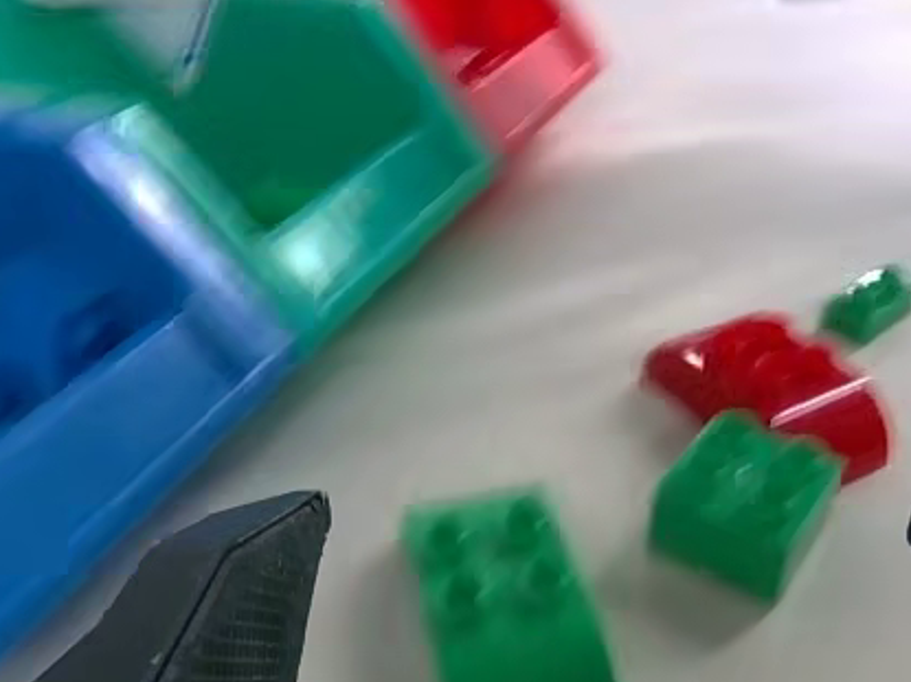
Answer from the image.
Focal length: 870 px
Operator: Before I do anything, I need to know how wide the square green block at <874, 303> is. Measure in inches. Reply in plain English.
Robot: About 0.7 inches across.
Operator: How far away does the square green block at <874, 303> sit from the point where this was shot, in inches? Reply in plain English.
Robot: Approximately 10.3 inches.
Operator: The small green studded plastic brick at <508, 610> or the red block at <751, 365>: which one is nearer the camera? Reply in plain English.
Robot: Should be the small green studded plastic brick.
